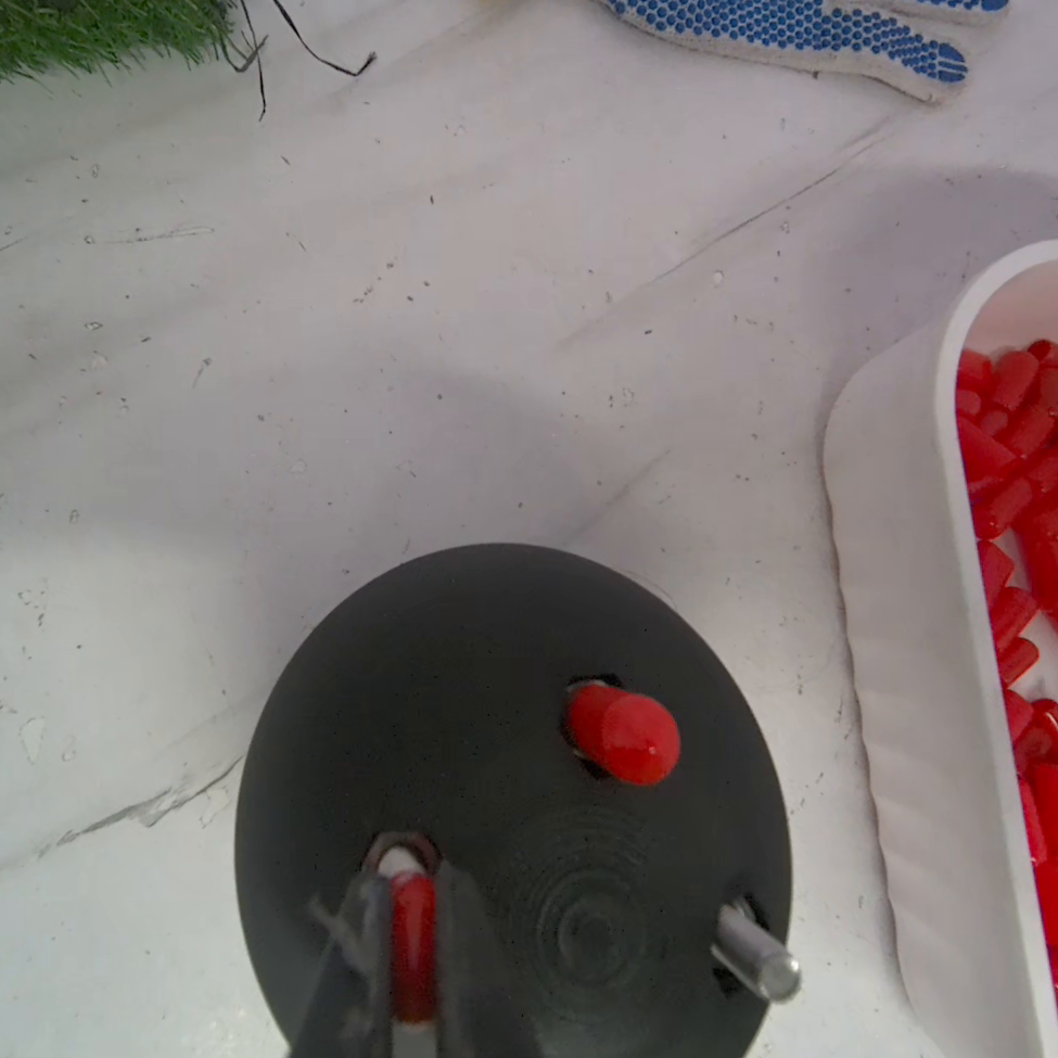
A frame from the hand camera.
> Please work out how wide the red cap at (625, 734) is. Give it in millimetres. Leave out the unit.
12
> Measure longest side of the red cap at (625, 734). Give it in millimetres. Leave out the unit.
17
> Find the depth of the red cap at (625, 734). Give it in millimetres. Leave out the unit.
107
